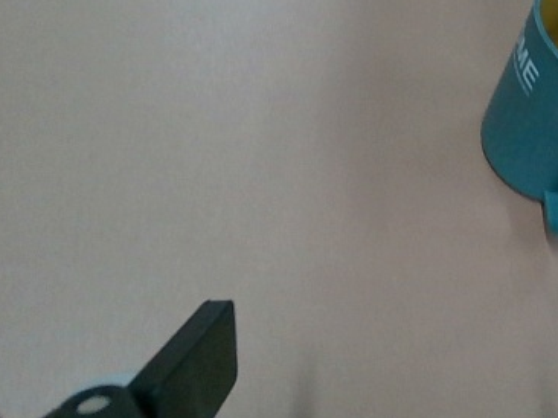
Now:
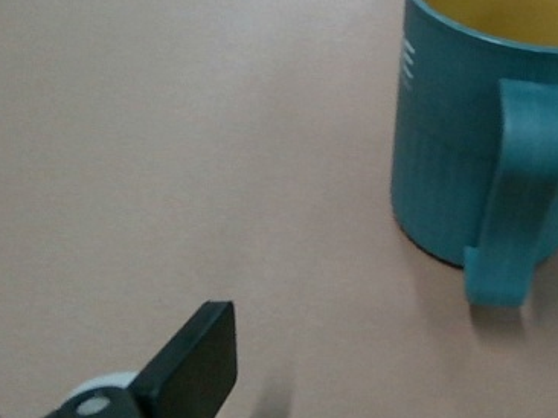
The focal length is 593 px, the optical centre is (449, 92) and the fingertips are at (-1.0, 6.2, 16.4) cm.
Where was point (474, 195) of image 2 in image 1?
out of view
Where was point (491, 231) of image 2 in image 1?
out of view
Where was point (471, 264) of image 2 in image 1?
[552, 204]
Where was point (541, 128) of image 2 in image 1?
out of view
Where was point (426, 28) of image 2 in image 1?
[552, 65]
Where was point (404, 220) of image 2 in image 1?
[498, 167]
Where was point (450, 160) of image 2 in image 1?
[550, 146]
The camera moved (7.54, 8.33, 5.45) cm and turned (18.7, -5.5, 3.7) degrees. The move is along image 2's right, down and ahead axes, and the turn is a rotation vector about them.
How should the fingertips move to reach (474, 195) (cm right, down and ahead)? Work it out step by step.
Match in image 1: out of view, so can't triangulate
Depth by eye ≈ 19.1 cm
Right of the camera = (x - centre x) · depth / focal length = (474 - 449) · 19.1 / 593 = 0.8 cm
Down from the camera = (y - centre y) · depth / focal length = (195 - 92) · 19.1 / 593 = 3.3 cm
Offset = (right, down, depth) - fingertips = (0.8, 3.3, 19.1) - (-1.0, 6.2, 16.4) = (1.8, -2.9, 2.7) cm
Between the fingers? no
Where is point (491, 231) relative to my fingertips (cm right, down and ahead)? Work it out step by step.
Match in image 1: out of view, so can't triangulate
Depth by eye ≈ 16.9 cm
Right of the camera = (x - centre x) · depth / focal length = (491 - 449) · 16.9 / 593 = 1.2 cm
Down from the camera = (y - centre y) · depth / focal length = (231 - 92) · 16.9 / 593 = 4.0 cm
Offset = (right, down, depth) - fingertips = (1.2, 4.0, 16.9) - (-1.0, 6.2, 16.4) = (2.2, -2.2, 0.5) cm
Between the fingers? no
